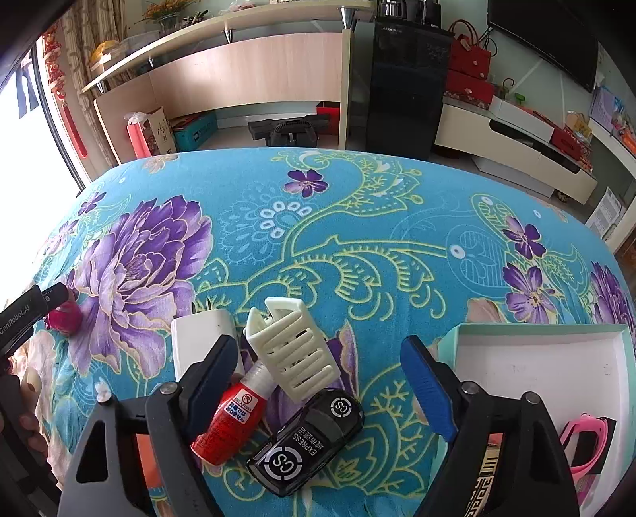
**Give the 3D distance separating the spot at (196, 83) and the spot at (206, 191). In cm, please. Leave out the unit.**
135.5

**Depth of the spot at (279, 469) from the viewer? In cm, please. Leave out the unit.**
8.8

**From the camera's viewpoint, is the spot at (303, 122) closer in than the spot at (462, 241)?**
Nope.

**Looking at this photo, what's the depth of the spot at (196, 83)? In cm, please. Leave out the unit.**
95.2

